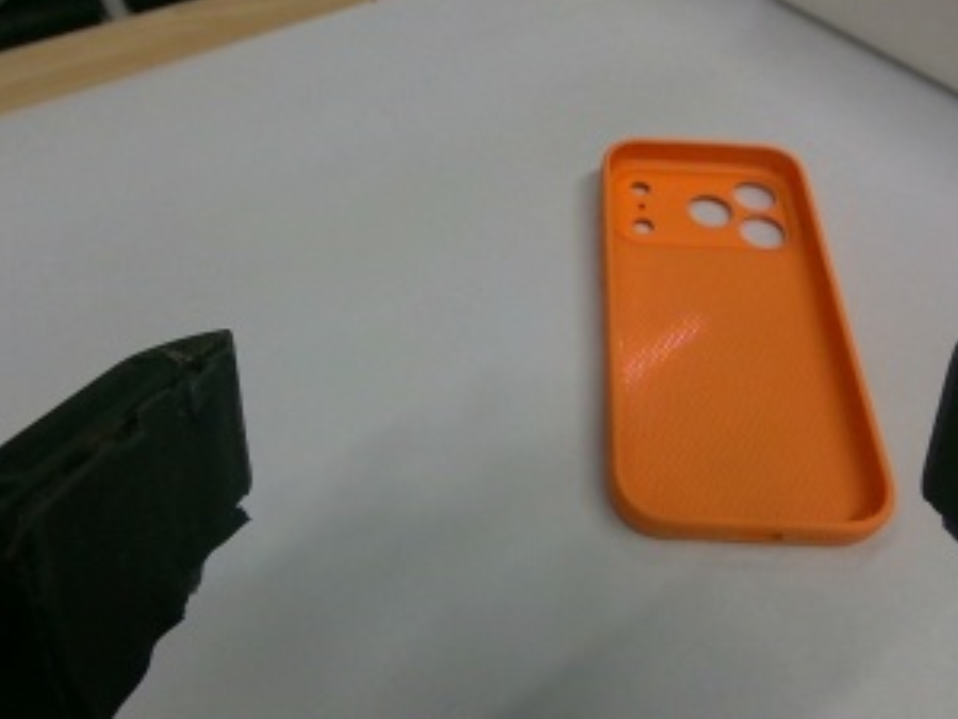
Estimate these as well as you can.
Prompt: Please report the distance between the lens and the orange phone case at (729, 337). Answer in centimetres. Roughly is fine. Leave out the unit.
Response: 22

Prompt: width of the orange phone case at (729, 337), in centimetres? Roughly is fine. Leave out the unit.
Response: 8

